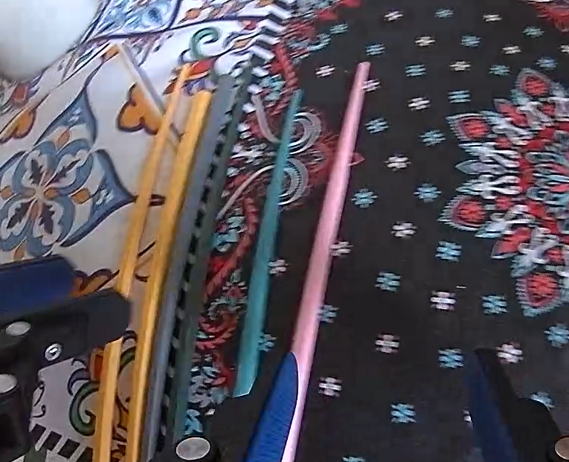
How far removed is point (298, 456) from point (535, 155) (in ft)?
0.440

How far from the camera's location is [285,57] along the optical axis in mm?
199

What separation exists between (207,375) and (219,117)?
0.345 feet

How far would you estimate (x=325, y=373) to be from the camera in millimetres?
139

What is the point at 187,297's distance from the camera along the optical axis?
16.0 centimetres

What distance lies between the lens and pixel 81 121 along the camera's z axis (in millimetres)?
222

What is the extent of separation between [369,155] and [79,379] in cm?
14.2

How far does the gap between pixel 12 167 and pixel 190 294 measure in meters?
0.150

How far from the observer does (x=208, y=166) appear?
7.16 inches

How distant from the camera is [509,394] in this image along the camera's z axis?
0.086 metres

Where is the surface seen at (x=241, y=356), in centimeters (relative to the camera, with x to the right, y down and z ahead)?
(-1.5, 4.1, 14.7)

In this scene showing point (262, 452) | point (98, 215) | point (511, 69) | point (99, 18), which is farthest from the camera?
point (99, 18)

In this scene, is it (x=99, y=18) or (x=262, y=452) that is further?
(x=99, y=18)

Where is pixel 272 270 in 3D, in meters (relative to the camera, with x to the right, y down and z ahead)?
(-0.004, 0.013, 0.158)

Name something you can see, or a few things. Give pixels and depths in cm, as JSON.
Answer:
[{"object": "pink chopstick", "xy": [332, 217], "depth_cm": 16.0}]

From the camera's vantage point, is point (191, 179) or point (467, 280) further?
point (191, 179)

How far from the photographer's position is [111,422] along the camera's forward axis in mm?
150

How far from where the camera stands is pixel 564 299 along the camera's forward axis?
0.126 meters
